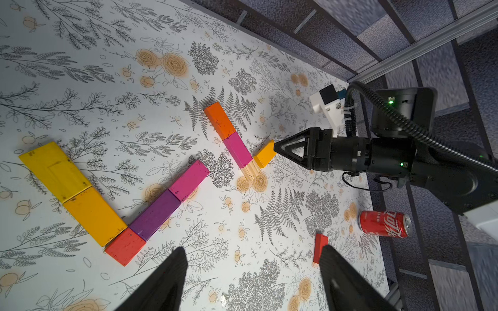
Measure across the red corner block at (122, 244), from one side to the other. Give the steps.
True size ≈ 3.0 cm
Edge pixels: (115, 238), (135, 255)
Size in pixels = √((135 - 115)² + (255 - 238)²) = 26 px
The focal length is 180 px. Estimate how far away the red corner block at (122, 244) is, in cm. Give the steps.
Distance from the camera = focal length · true size / size in pixels = 180 · 3.0 / 26 = 20.8 cm
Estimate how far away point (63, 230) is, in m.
0.193
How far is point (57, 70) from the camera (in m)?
0.215
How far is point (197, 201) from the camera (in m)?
0.281
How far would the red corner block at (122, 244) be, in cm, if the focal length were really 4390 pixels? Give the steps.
Distance from the camera = focal length · true size / size in pixels = 4390 · 3.0 / 26 = 506.5 cm
